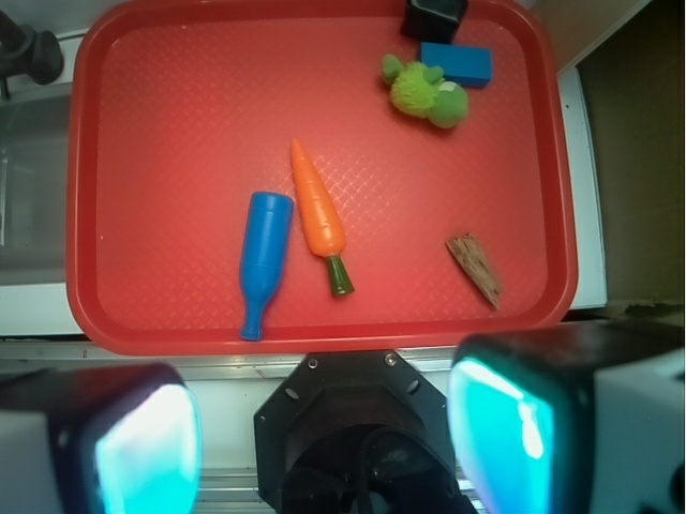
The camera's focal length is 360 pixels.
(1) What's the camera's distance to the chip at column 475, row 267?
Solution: 28.9 cm.
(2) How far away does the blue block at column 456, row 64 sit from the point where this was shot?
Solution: 29.3 cm.
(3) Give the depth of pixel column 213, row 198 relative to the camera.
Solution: 29.7 cm.
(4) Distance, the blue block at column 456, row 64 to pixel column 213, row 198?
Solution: 23.6 cm.
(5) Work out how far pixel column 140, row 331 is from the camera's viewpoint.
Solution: 28.8 cm.
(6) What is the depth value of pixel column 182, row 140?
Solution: 30.0 cm.
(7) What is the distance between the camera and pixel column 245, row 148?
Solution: 30.0 cm.
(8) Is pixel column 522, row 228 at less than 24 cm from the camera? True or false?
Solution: False.
